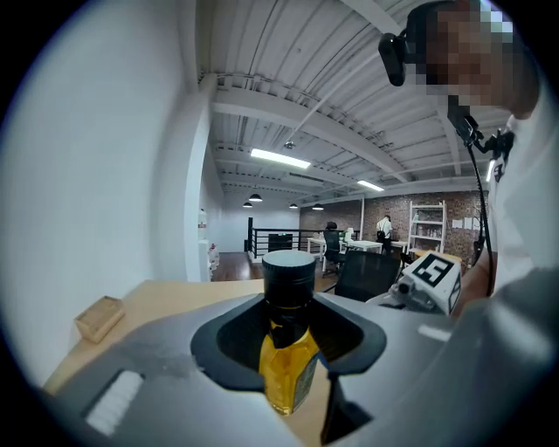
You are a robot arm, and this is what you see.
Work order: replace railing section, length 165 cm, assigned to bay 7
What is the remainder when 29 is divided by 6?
The remainder is 5
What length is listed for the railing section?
The listed length is 165 cm.
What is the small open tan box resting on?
The light wooden table
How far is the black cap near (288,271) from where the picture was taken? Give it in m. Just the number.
0.07
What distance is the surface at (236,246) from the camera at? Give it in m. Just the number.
4.98
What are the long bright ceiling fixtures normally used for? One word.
Lighting
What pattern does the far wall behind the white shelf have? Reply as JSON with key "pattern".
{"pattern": "brick"}
